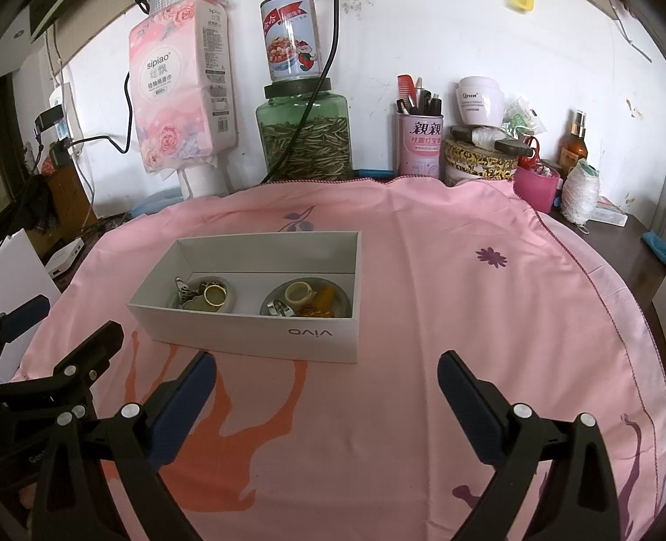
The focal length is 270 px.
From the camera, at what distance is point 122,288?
0.855 feet

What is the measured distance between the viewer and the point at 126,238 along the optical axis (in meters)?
0.33

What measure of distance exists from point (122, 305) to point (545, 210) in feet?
1.91

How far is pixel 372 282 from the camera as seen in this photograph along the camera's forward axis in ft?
0.78

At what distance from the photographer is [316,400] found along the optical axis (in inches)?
6.26

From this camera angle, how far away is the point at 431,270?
0.790 ft

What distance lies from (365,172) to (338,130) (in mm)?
119

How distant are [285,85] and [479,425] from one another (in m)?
0.34

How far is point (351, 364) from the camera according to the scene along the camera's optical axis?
17.7cm

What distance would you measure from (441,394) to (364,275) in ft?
0.42

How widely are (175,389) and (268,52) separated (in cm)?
34.1

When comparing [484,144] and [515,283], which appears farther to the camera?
[484,144]

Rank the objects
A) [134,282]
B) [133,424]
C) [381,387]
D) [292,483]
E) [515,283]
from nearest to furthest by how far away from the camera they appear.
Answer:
1. [133,424]
2. [292,483]
3. [381,387]
4. [515,283]
5. [134,282]

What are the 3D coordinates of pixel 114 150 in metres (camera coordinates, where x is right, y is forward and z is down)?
(-0.459, 0.389, -0.260)

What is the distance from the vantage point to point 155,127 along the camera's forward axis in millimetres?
273

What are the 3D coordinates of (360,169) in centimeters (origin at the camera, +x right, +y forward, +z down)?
(4.5, 40.8, -16.0)

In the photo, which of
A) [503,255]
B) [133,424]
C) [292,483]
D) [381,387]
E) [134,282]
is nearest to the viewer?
[133,424]

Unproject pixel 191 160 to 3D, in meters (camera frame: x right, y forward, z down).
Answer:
(-0.187, 0.303, -0.148)

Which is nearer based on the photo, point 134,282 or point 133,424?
point 133,424

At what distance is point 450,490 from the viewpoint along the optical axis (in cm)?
10.2

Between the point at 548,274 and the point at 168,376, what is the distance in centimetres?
37.0

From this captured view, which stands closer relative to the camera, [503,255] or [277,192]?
[503,255]

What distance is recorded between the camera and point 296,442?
0.450 feet
